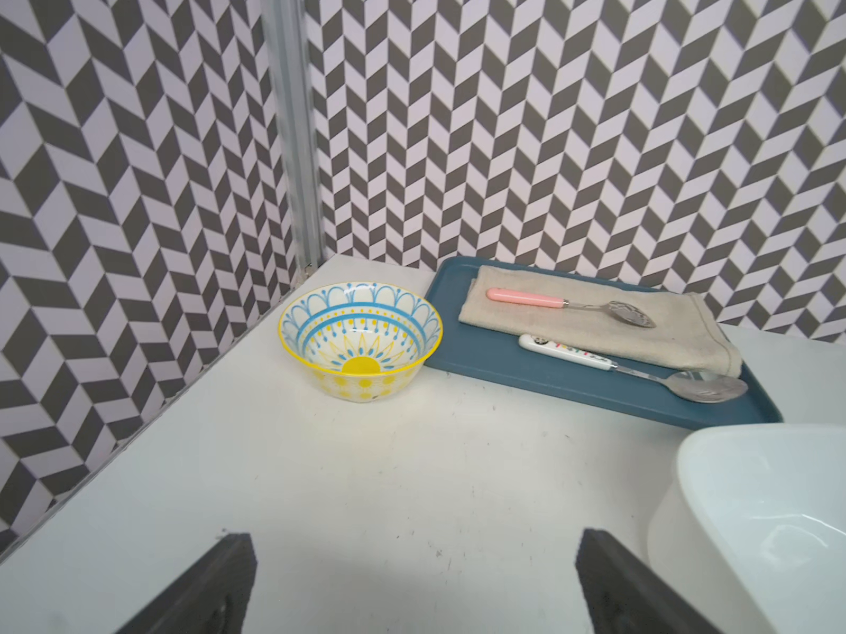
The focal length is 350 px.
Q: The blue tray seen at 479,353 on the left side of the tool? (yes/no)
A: No.
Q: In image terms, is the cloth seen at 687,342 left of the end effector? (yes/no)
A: No.
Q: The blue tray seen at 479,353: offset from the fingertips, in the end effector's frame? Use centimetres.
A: right: 8.7 / down: 8.2 / forward: 23.6
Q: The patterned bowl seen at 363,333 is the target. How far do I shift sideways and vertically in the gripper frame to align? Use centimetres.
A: left: 2.5 / down: 6.9
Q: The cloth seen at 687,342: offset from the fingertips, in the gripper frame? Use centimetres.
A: right: 28.8 / down: 7.2 / forward: 24.1
